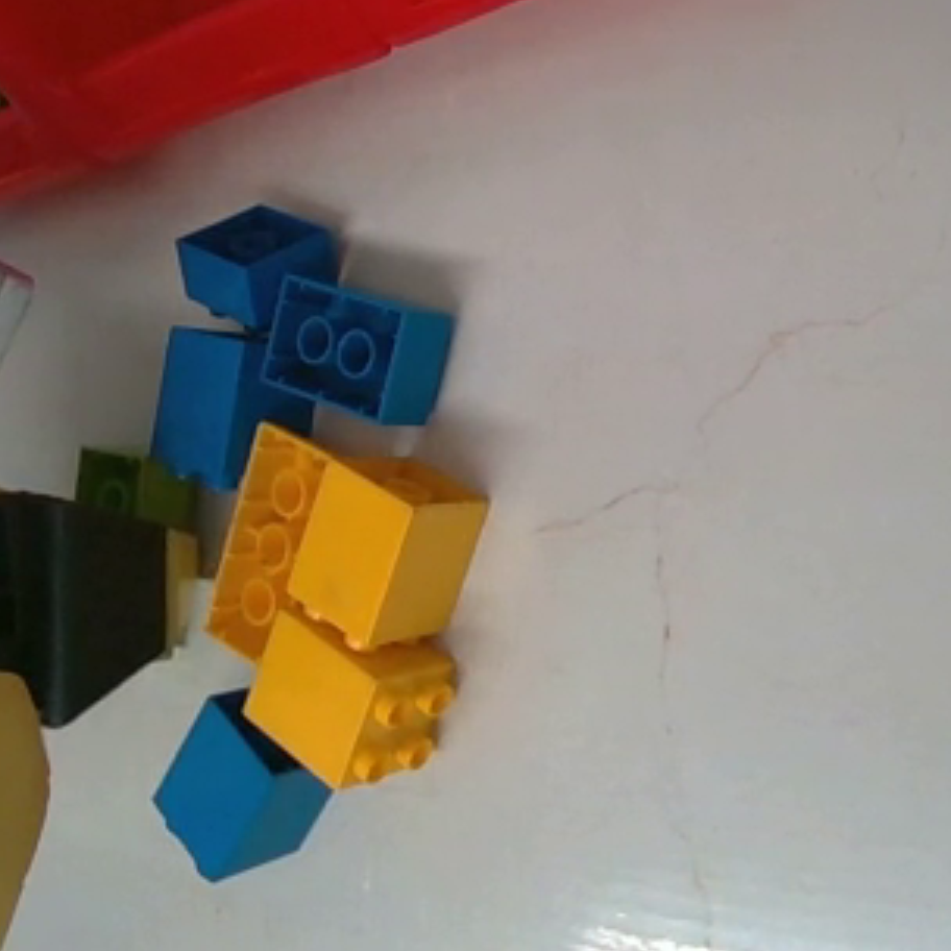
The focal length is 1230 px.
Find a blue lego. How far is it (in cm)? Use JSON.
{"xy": [239, 802], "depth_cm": 32.2}
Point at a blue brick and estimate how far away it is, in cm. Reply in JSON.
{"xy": [239, 261], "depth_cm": 34.5}
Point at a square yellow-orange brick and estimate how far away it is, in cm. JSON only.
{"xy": [392, 536], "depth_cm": 30.5}
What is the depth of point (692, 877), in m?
0.29
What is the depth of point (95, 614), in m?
0.32
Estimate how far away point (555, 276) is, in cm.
32.7
